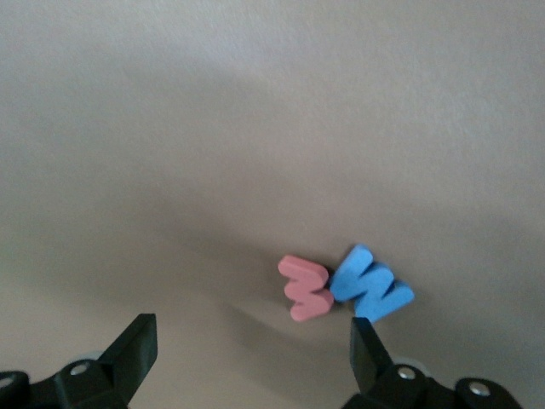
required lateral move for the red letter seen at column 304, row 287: Right
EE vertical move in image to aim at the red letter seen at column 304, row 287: Up
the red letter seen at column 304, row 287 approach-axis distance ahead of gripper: 1.1 centimetres
